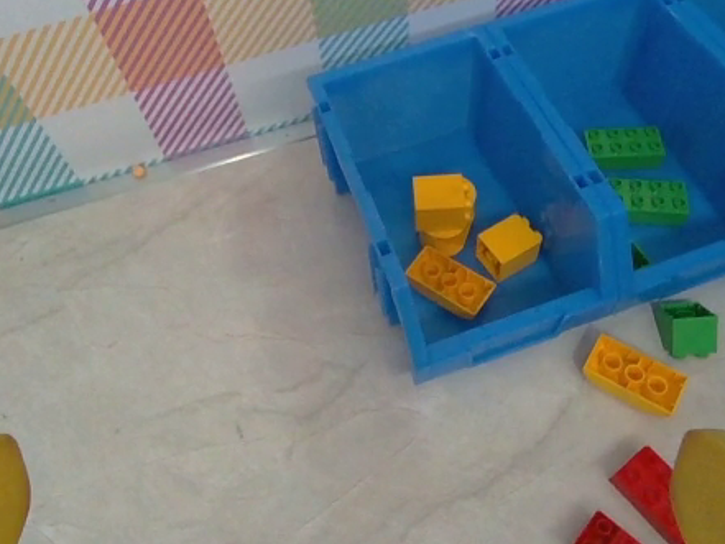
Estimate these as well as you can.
With the picture turned half a revolution, where would the red sloped plastic brick seen at (641,480) lie relative to the gripper, right or left? -> left
To slide the small green brick seen at (686,324) toward the yellow brick seen at (507,247), which way should I push it, left or right, from the camera's view? -> left
Which side of the yellow brick seen at (507,247) would I tap, left or right as seen in the image, to move it closer to the red sloped plastic brick seen at (641,480)? -> left
